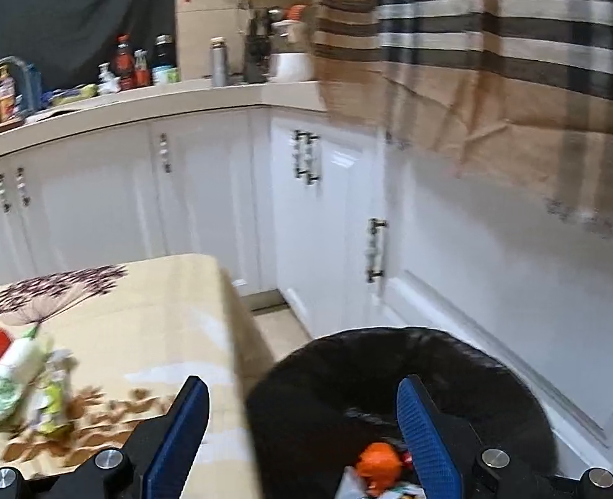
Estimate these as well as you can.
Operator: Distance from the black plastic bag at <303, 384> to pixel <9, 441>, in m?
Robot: approx. 0.272 metres
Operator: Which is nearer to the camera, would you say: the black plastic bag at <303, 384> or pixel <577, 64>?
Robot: pixel <577, 64>
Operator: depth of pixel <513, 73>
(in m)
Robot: approx. 0.281 metres
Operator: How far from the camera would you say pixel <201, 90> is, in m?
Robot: approx. 0.977 metres
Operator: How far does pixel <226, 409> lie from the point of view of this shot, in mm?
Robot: approx. 205 millimetres
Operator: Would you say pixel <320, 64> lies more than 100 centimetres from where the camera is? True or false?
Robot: false
